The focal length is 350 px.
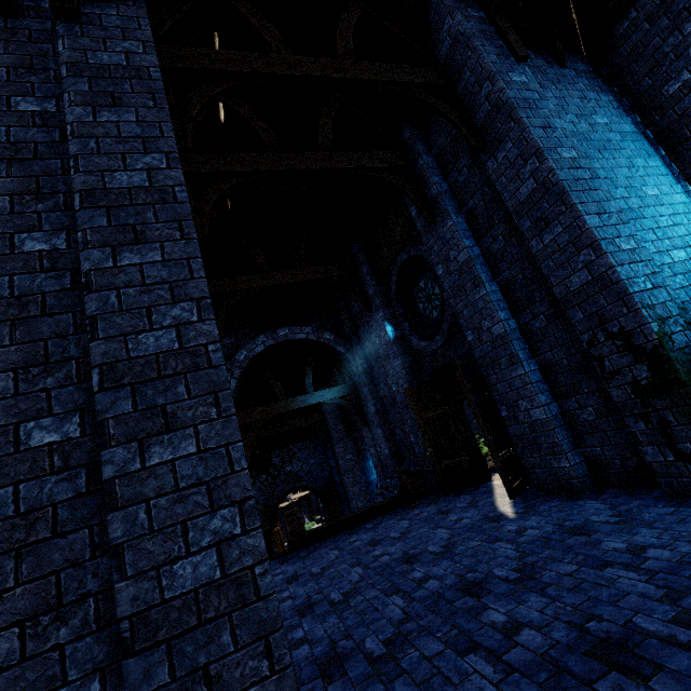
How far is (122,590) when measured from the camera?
1926 mm

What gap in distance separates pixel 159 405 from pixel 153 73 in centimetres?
328

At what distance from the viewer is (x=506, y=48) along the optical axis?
17.5ft

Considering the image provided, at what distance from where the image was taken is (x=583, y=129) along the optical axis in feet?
18.4

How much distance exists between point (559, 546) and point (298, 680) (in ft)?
9.48

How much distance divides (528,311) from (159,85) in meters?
5.63

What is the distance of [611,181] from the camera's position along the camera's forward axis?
5.25 metres

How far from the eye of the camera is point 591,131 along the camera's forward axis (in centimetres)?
566

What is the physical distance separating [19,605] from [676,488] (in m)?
5.95

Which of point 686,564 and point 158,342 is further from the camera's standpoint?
point 686,564

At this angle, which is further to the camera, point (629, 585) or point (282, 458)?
point (282, 458)

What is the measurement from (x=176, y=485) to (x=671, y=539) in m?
4.24

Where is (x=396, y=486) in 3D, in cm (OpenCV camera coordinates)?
(163, 447, 1097)

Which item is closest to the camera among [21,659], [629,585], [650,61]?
[21,659]

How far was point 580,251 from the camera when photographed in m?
4.36

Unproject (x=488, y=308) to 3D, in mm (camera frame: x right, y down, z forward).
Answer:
(2486, -647, 6004)

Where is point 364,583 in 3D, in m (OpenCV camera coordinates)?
(0.25, 3.09, 4.48)

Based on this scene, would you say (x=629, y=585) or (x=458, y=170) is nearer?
(x=629, y=585)

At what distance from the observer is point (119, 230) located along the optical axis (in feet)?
8.80

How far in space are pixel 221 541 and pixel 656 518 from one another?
14.2 ft

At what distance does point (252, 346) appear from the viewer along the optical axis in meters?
11.8

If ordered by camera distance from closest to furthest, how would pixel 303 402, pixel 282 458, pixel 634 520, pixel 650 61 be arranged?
1. pixel 634 520
2. pixel 650 61
3. pixel 303 402
4. pixel 282 458

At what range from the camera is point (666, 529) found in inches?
132
